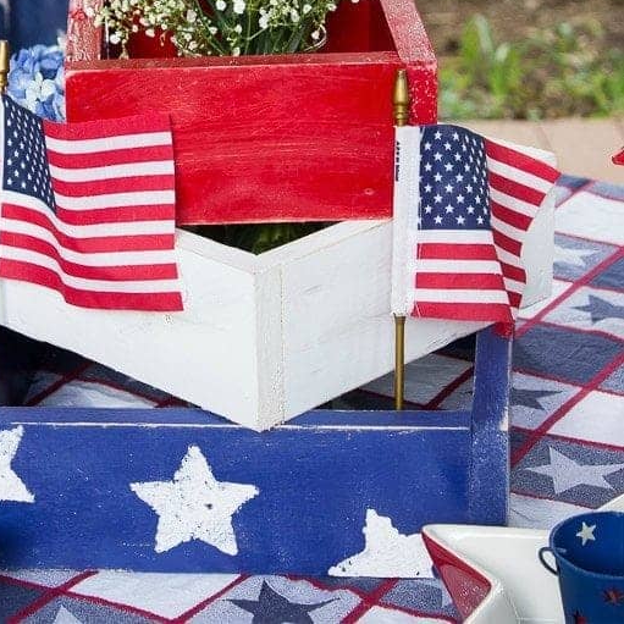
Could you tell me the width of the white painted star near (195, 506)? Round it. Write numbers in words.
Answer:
six centimetres
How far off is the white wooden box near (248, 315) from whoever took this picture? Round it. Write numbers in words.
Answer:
one hundred thirty-three centimetres
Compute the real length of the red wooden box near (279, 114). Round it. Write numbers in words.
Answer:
twenty-one centimetres
